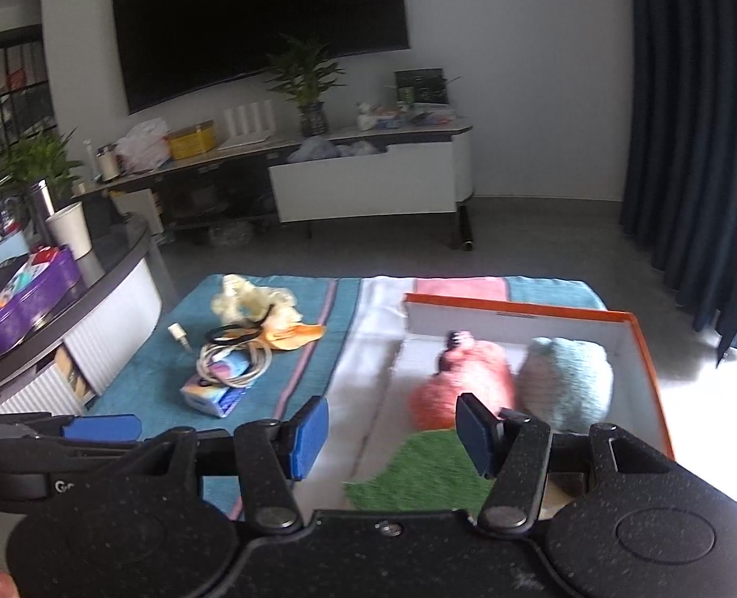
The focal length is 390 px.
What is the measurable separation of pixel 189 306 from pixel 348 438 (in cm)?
35.3

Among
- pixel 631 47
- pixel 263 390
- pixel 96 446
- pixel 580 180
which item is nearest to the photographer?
pixel 96 446

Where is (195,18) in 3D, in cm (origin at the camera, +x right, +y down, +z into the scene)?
(-77.1, -121.9, 126.5)

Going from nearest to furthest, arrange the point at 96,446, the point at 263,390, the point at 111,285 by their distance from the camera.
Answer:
the point at 96,446 < the point at 263,390 < the point at 111,285

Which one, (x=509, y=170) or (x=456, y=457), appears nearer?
(x=456, y=457)

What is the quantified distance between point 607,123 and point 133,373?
1758 mm

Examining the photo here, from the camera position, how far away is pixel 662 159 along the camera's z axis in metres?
1.001

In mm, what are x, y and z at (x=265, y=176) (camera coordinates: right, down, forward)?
(-395, -466, 1418)

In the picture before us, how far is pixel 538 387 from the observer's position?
0.879 feet

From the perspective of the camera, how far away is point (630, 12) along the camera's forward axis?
986 mm

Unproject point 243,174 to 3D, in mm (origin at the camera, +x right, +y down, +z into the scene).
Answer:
(-494, -490, 1446)

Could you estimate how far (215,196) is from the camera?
1545 mm

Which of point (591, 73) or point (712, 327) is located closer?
point (712, 327)

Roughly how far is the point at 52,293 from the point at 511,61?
160.7 centimetres

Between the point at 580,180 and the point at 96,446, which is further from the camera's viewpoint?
the point at 580,180

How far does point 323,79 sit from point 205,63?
574 mm

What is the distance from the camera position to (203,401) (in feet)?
1.125

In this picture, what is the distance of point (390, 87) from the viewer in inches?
55.89

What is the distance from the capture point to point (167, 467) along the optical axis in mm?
77

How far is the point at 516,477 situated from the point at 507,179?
1.702 meters

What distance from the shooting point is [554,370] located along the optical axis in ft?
0.840

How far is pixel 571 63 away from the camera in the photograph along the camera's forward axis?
1200mm

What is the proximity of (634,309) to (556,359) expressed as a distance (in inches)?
37.92
